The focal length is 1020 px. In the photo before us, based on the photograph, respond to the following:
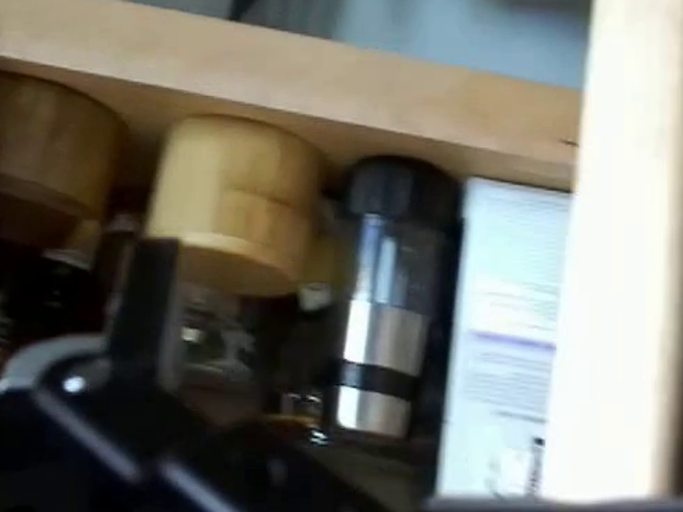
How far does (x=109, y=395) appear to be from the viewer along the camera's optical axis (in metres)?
0.111

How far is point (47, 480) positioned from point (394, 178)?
1.321 feet

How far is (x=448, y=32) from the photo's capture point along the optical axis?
841 mm

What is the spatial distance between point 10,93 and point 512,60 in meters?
0.475

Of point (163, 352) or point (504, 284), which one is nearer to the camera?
point (163, 352)

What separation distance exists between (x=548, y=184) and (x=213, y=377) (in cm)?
23.9

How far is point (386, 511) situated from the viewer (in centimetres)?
8.9

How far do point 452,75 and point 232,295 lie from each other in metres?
0.175

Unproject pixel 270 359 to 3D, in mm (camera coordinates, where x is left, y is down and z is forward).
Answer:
(42, 61, 604)

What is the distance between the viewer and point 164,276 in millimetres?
142

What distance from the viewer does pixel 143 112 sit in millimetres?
498

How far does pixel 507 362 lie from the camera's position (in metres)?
0.496

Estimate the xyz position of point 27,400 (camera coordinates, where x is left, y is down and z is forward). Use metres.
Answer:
(0.035, 0.016, 0.114)

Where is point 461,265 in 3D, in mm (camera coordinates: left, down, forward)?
(-59, 4, 516)

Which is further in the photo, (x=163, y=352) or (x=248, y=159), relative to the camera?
(x=248, y=159)

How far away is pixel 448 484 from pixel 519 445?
1.50 inches

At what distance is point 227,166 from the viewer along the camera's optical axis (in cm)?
48.7

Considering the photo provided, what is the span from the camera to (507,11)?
85.0 centimetres

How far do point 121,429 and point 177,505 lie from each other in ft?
0.053

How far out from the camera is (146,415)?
4.24 inches
